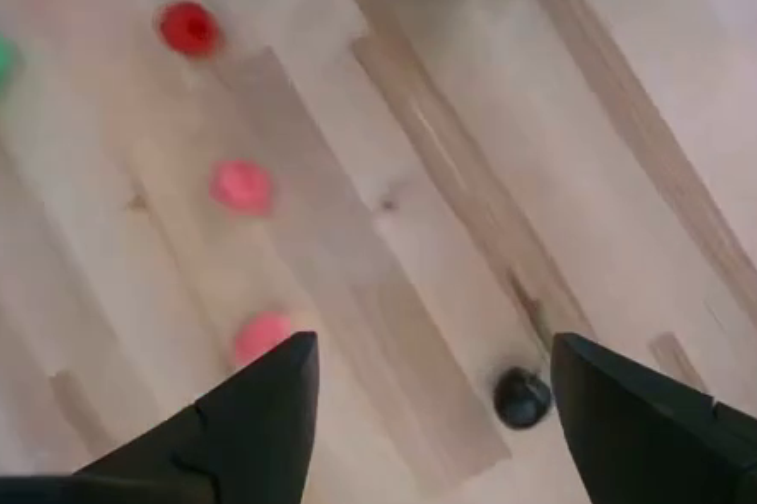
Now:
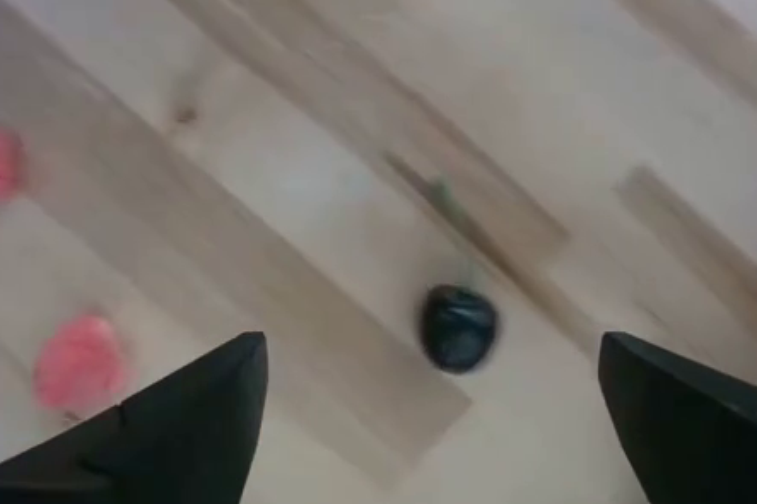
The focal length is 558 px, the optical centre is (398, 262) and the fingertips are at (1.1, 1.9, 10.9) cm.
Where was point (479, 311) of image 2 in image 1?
[541, 391]
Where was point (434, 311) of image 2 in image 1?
[510, 383]
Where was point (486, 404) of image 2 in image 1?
[520, 458]
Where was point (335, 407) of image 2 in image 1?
[417, 431]
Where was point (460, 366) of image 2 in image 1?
[517, 424]
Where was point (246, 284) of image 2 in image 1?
[386, 326]
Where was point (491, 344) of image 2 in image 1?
[543, 415]
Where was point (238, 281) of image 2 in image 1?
[382, 322]
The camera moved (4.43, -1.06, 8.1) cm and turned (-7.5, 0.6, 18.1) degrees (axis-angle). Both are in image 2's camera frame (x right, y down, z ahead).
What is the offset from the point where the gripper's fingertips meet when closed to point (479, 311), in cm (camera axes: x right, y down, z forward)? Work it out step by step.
In image 1: (541, 391)
Lens distortion: small
With the camera's turn undone = (541, 391) rotated by (7.5, -0.6, -18.1) degrees = (554, 268)
Parallax in x = 554 - 479 = 75 px
Pixels from centre = 554 - 398 = 156 px
Depth = (focal length × move right - pixels from centre × move ahead) / parallax = (558 × 4.43 - 156 × 8.1) / 75 = (2471.94 - 1263.6) / 75 = 1208.34 / 75 = 16.1 cm
Right of the camera = (x - centre x) × depth / focal length = (479 - 398) × 16.1 / 558 = 2.3 cm
Down from the camera = (y - centre y) × depth / focal length = (311 - 262) × 16.1 / 558 = 1.4 cm
Offset = (right, down, depth) - fingertips = (2.3, 1.4, 16.1) - (1.1, 1.9, 10.9) = (1.2, -0.5, 5.2) cm
Between the fingers? no
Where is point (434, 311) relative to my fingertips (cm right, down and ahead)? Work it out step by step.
In image 1: (510, 383)
Lens distortion: small
With the camera's turn undone = (510, 383) rotated by (7.5, -0.6, -18.1) degrees = (523, 270)
Parallax in x = 523 - 434 = 89 px
Pixels from centre = 523 - 398 = 125 px
Depth = (focal length × move right - pixels from centre × move ahead) / parallax = (558 × 4.43 - 125 × 8.1) / 89 = (2471.94 - 1012.5) / 89 = 1459.44 / 89 = 16.4 cm
Right of the camera = (x - centre x) × depth / focal length = (434 - 398) × 16.4 / 558 = 1.1 cm
Down from the camera = (y - centre y) × depth / focal length = (311 - 262) × 16.4 / 558 = 1.4 cm
Offset = (right, down, depth) - fingertips = (1.1, 1.4, 16.4) - (1.1, 1.9, 10.9) = (0.0, -0.5, 5.5) cm
Between the fingers? no
